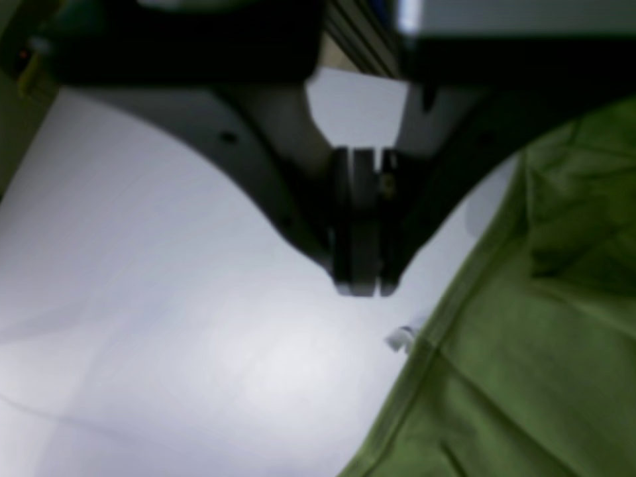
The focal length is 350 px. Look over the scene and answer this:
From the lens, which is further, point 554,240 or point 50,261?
point 50,261

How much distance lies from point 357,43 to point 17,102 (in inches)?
64.99

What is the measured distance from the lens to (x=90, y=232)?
1.332ft

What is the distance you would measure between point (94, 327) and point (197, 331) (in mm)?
148

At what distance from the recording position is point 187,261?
27.5cm

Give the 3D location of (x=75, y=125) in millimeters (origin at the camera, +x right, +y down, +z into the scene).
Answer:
(-355, -167, 574)

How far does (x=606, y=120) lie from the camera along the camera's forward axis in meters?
0.12

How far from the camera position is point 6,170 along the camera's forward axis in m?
1.76

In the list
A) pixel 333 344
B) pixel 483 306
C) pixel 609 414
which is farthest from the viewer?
pixel 333 344

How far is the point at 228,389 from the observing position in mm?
207

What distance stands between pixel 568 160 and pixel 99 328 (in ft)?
1.18

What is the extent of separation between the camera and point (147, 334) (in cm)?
27.7

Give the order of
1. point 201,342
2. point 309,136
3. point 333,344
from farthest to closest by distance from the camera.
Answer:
point 201,342 > point 333,344 > point 309,136

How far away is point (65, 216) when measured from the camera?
0.47 meters

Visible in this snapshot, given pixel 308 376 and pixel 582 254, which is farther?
pixel 308 376

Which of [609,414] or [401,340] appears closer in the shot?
[609,414]

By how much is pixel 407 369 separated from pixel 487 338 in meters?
0.04

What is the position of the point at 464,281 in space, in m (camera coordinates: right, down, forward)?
(0.060, 0.018, 0.138)

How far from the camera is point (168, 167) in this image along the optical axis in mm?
342

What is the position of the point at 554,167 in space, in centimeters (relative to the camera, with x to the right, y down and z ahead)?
(9.1, -2.7, 12.8)

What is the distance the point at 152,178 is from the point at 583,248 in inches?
13.80

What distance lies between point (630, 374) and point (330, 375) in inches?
4.53

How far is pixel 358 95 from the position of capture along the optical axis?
0.21 m
